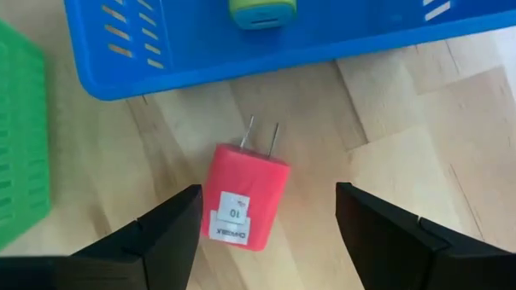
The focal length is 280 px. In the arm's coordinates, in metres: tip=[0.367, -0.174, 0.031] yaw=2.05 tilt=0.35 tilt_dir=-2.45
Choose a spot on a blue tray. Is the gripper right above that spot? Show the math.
Blue tray: at (259, 59)
Going straight down, the gripper lands at: (275, 194)
Gap right in the image ~ -0.006 m
Gap up in the image ~ 0.048 m
Image right, in the arm's axes = (cos(yaw), sin(yaw)) = (cos(2.05), sin(2.05)) = (-0.461, 0.887)
Image up, in the arm's axes = (-sin(yaw), cos(yaw)) = (-0.887, -0.461)
Move = gap right * image right + gap up * image up = -0.006 * (-0.461, 0.887) + 0.048 * (-0.887, -0.461) = (-0.040, -0.027) m
New position = tip + move = (0.367, -0.174) + (-0.040, -0.027) = (0.327, -0.201) m
Length of the move = sqrt((-0.040)**2 + (-0.027)**2) = 0.048 m
Lined up (within 0.02 m)? 0.048 >= 0.02, so no
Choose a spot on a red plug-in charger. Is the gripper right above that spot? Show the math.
Red plug-in charger: at (245, 209)
Going straight down, the gripper lands at: (275, 194)
Gap right in the image ~ -0.013 m
Gap up in the image ~ -0.006 m
Image right, in the arm's axes = (cos(yaw), sin(yaw)) = (cos(2.05), sin(2.05)) = (-0.461, 0.887)
Image up, in the arm's axes = (-sin(yaw), cos(yaw)) = (-0.887, -0.461)
Move = gap right * image right + gap up * image up = -0.013 * (-0.461, 0.887) + (-0.006) * (-0.887, -0.461) = (0.011, -0.009) m
New position = tip + move = (0.367, -0.174) + (0.011, -0.009) = (0.378, -0.183) m
Length of the move = sqrt(0.011**2 + (-0.009)**2) = 0.014 m
Lined up (within 0.02 m)? 0.014 < 0.02, so yes
